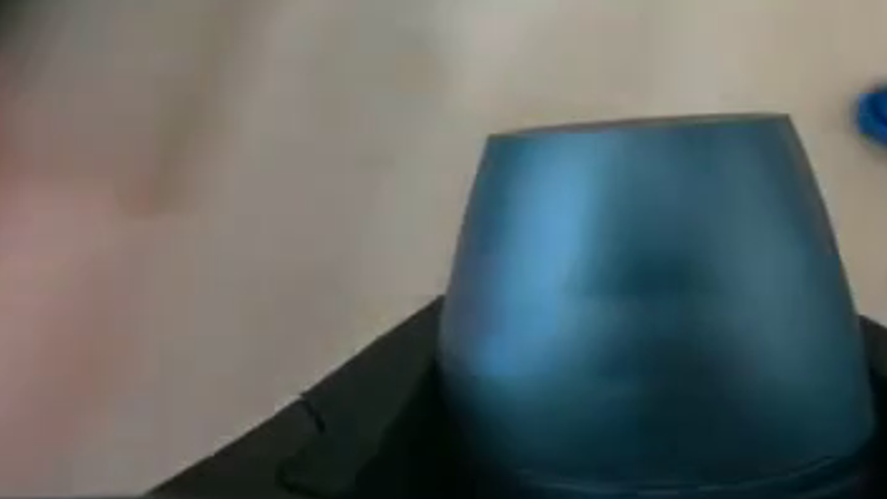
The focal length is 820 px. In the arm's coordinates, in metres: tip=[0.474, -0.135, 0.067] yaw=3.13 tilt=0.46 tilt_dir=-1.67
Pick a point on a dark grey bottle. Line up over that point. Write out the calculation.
Dark grey bottle: at (651, 298)
Going straight down, the gripper lands at: (639, 333)
Offset right in the picture ≈ -0.004 m
Offset up in the picture ≈ 0.005 m
Picture right, in the arm's axes = (cos(yaw), sin(yaw)) = (cos(3.13), sin(3.13)) = (-1.000, 0.012)
Picture up, in the arm's axes = (-sin(yaw), cos(yaw)) = (-0.012, -1.000)
Move = offset right · picture right + offset up · picture up = -0.004 · (-1.000, 0.012) + 0.005 · (-0.012, -1.000) = (0.004, -0.005) m
Goal = tip + move = (0.474, -0.135) + (0.004, -0.005) = (0.478, -0.140) m
Distance to move = √(0.004² + (-0.005)²) = 0.006 m
Lined up already (within 0.02 m)? 0.006 < 0.02, so yes
